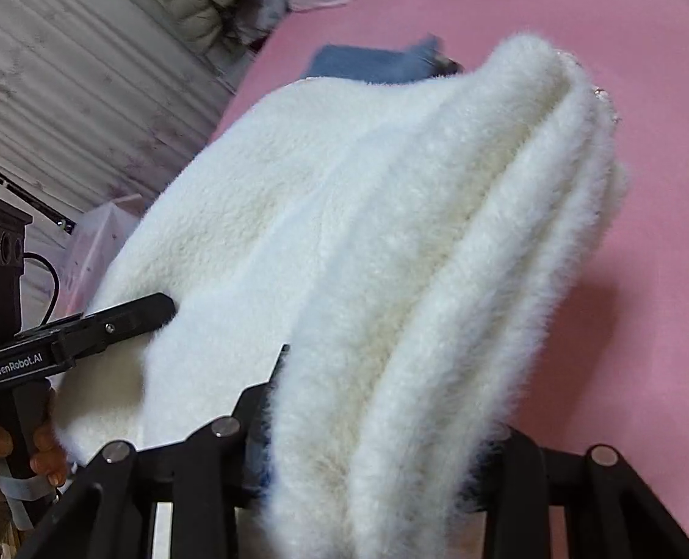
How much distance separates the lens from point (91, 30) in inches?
46.35

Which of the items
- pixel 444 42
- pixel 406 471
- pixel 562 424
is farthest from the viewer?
pixel 444 42

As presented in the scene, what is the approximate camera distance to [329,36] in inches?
32.82

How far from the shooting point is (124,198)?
1.038 m

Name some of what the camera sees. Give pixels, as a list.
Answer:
- fleece garment (360,217)

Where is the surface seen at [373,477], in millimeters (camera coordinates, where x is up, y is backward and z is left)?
(-38, -65, -5)

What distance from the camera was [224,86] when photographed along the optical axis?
1.797 m

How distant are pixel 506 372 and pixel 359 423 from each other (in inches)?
1.26

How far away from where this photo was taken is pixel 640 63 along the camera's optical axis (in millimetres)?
310

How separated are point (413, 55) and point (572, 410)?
1.397ft

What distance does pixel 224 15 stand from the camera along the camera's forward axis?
1.362 meters

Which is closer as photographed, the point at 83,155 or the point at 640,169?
the point at 640,169

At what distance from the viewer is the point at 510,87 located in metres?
0.075

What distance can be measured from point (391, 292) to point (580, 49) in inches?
21.58

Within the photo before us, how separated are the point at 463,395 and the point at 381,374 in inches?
0.68

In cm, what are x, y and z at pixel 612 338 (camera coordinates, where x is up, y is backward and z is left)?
(-5.2, -24.7, -21.8)

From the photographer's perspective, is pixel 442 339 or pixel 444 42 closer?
pixel 442 339

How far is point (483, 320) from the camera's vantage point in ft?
0.228
